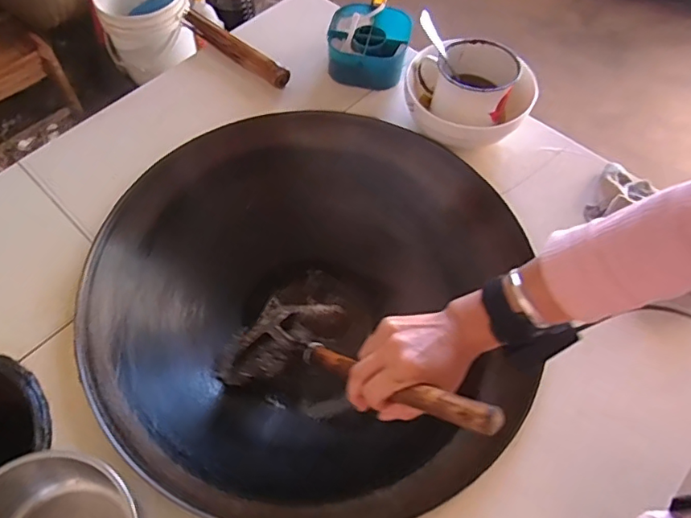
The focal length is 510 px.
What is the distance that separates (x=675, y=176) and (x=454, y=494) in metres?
1.935

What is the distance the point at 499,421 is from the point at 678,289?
0.166 metres

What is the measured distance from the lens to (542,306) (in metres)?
0.466

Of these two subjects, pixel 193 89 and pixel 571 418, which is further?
pixel 193 89

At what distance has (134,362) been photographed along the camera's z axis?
0.618 metres

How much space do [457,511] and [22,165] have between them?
735mm

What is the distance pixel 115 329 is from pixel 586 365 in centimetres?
55.9

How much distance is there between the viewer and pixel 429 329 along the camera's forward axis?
19.90 inches

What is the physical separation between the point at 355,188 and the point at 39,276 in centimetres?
47.6

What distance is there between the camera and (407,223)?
81.3 centimetres

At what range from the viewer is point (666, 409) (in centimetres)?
59.8

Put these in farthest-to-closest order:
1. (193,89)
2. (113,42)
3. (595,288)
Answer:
(113,42), (193,89), (595,288)

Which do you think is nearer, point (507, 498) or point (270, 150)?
point (507, 498)

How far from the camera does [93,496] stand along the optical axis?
51.5 cm

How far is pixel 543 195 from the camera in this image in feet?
2.447

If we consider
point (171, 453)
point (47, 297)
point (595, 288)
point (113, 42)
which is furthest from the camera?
point (113, 42)

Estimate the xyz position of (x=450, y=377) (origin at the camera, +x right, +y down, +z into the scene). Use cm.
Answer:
(9.5, 10.8, 48.3)

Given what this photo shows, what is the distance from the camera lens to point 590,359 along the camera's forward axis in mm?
607

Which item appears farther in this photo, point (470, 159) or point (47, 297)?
point (470, 159)

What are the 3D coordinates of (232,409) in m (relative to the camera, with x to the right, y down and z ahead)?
(-0.147, 0.193, 0.658)

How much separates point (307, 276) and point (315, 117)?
25.2cm

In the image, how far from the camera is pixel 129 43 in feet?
5.808

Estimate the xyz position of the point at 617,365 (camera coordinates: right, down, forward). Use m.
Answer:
(0.304, 0.119, 0.607)
